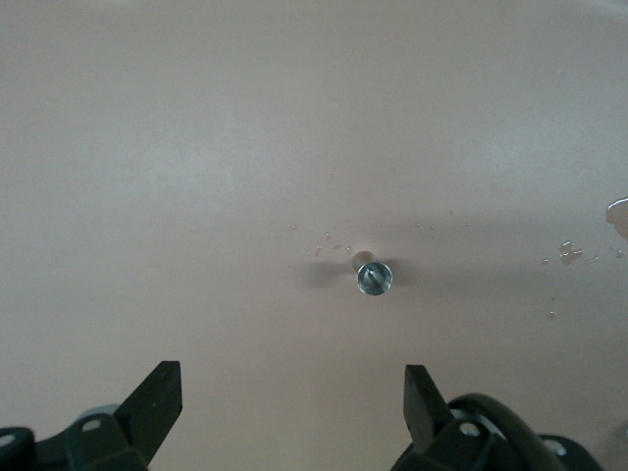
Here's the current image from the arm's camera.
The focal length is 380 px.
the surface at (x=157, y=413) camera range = 131 millimetres.
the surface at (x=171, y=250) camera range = 632 millimetres.
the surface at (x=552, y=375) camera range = 651 millimetres.
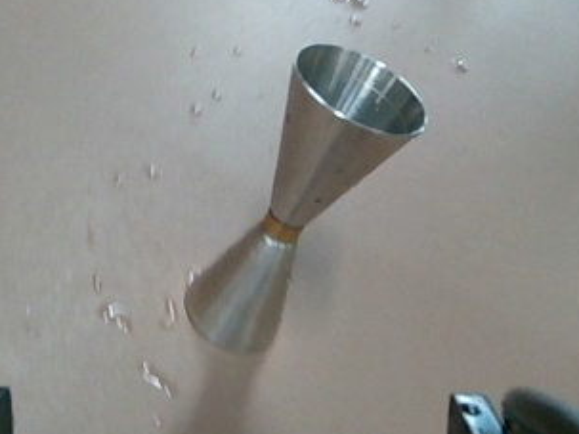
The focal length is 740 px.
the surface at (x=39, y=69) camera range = 364 millimetres.
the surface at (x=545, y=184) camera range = 507 millimetres.
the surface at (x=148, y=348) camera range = 279 millimetres.
